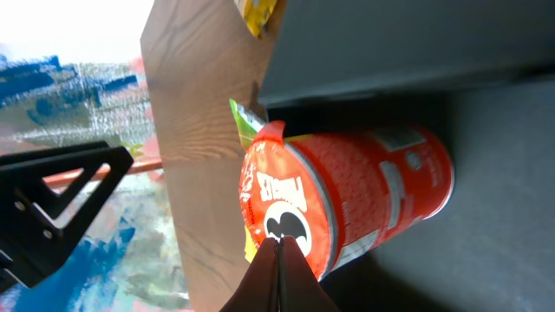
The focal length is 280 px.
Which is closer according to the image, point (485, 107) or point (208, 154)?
point (485, 107)

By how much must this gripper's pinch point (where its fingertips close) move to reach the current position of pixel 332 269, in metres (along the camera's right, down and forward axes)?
(0.025, 0.014, 0.024)

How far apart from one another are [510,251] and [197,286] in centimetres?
72.7

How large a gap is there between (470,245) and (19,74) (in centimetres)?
112.0

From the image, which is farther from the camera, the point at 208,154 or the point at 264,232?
the point at 208,154

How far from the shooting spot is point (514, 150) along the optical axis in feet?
0.44

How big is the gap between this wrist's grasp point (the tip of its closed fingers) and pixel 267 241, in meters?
0.01

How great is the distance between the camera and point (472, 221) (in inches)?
6.15

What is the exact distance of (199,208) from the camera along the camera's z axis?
58.9 cm

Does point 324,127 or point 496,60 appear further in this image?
point 324,127

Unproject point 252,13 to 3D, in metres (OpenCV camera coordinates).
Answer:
(-0.021, -0.133, 0.263)

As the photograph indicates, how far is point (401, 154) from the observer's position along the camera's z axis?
13.9cm

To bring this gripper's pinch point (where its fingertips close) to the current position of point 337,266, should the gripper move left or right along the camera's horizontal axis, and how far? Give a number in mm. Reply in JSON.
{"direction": "right", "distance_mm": 27}

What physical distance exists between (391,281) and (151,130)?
986 mm

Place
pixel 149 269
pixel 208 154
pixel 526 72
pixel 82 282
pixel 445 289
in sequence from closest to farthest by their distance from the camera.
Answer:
1. pixel 526 72
2. pixel 445 289
3. pixel 208 154
4. pixel 82 282
5. pixel 149 269

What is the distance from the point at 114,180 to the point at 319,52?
0.505ft

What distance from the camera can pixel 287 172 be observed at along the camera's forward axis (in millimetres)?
121

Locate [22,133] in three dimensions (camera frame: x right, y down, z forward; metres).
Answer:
(-0.749, -0.064, 0.829)

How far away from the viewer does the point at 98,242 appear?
936 millimetres

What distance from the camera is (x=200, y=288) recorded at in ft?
2.31

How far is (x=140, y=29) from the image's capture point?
32.37 inches

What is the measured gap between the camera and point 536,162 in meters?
0.13

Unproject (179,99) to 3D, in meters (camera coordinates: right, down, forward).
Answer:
(-0.191, -0.112, 0.566)

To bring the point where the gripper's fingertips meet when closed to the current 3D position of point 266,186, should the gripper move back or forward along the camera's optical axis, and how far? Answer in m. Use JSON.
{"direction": "forward", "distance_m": 0.042}

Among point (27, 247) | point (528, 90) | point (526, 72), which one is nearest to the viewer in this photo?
point (526, 72)

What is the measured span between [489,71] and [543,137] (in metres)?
0.08

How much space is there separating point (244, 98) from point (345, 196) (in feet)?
0.85
